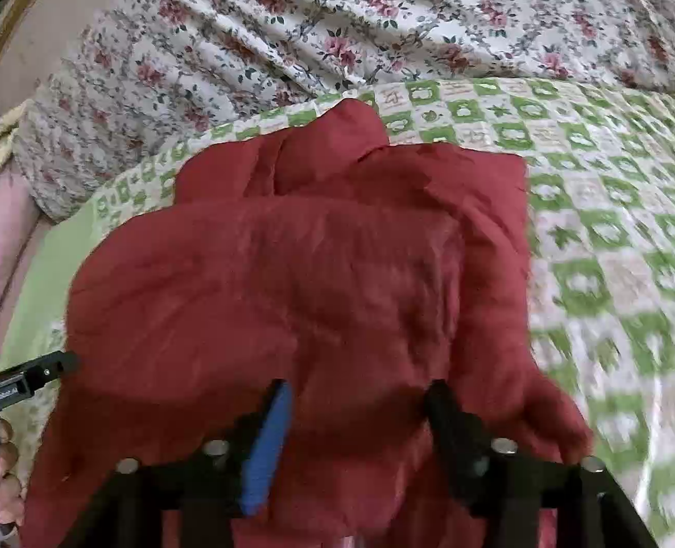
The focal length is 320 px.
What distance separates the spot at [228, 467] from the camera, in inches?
2.6 inches.
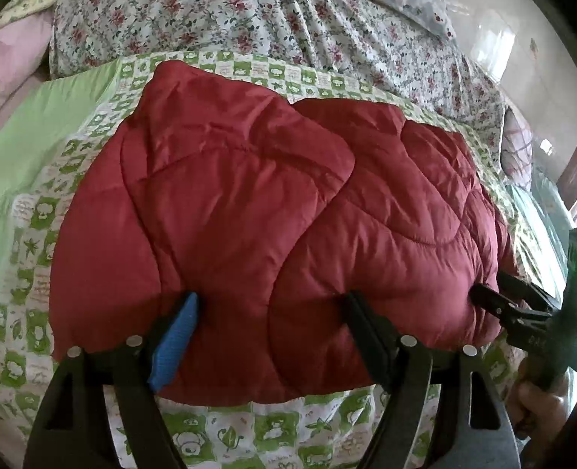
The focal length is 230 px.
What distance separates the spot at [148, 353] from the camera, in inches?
2.4 inches.
